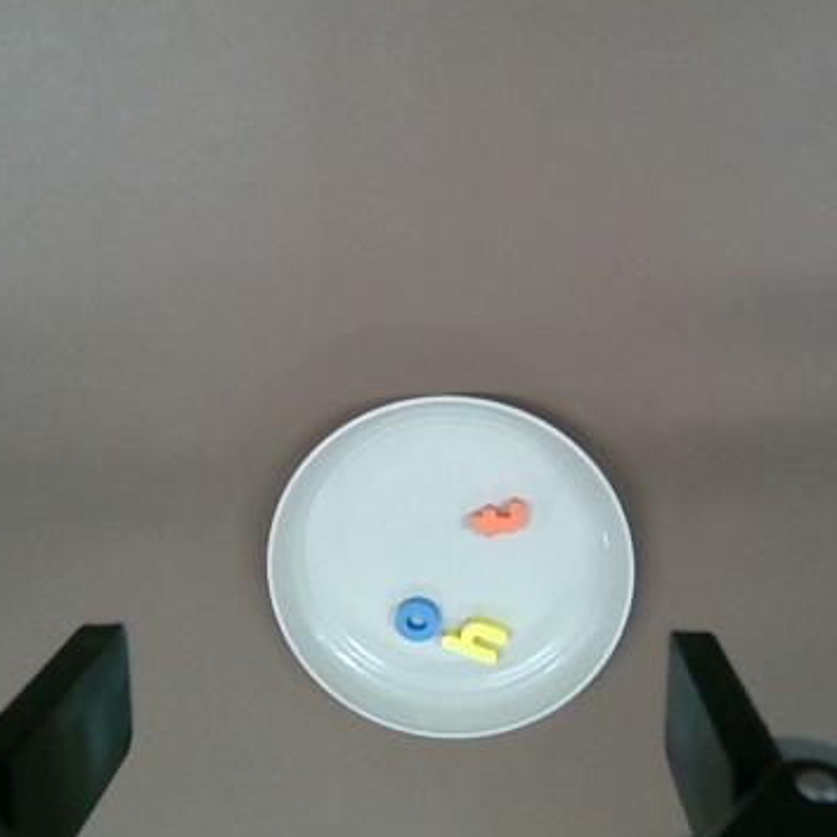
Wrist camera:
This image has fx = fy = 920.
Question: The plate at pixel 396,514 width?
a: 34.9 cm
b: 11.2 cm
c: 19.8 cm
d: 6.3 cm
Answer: c: 19.8 cm

